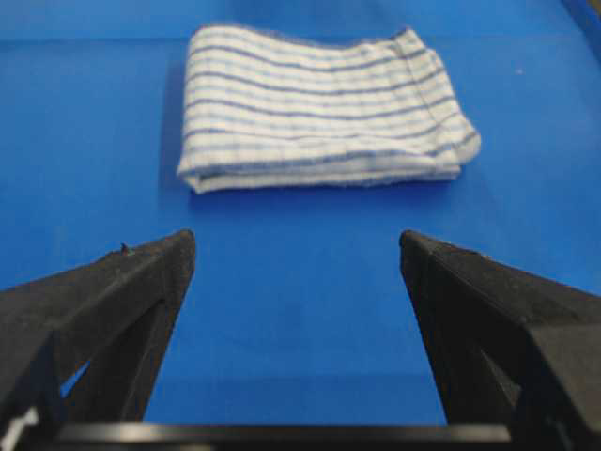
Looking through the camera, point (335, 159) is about 361 millimetres away.
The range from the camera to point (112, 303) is 111 millimetres.
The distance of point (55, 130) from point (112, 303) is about 316 millimetres.
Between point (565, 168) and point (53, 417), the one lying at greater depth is point (565, 168).
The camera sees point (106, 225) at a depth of 345 millimetres.
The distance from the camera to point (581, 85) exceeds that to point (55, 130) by 62 millimetres.
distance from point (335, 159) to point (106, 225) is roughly 140 millimetres
